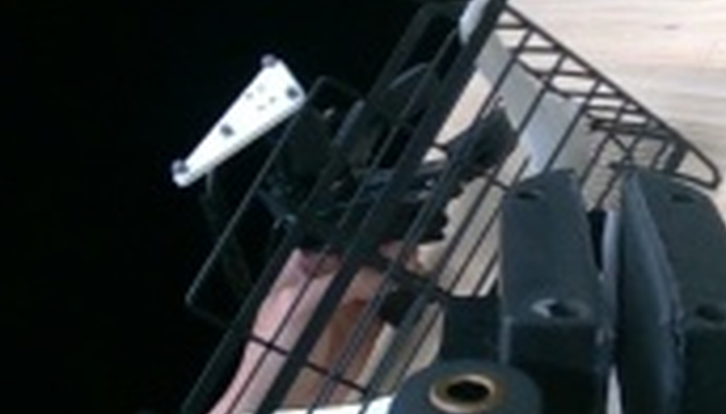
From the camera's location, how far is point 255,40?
1.250 m

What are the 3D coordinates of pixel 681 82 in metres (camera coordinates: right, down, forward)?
(0.155, -0.061, 0.428)

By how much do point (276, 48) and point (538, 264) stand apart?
120.3cm

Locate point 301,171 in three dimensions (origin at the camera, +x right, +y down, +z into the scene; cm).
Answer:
(-2.9, -1.8, 47.2)

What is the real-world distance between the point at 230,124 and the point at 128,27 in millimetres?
779

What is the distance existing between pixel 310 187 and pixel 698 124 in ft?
0.639

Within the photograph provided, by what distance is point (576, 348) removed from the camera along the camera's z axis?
0.244 ft

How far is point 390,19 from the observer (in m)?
1.299

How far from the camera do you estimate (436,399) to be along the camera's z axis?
0.069m

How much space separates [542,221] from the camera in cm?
9.6

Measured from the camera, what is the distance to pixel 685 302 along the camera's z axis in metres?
0.073

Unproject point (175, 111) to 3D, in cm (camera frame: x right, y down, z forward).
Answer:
(-23.7, -12.4, 123.9)

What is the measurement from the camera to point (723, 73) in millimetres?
402

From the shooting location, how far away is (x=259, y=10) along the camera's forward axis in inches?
48.83

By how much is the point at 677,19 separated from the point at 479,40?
0.191 m

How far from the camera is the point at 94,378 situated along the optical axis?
1.294 m
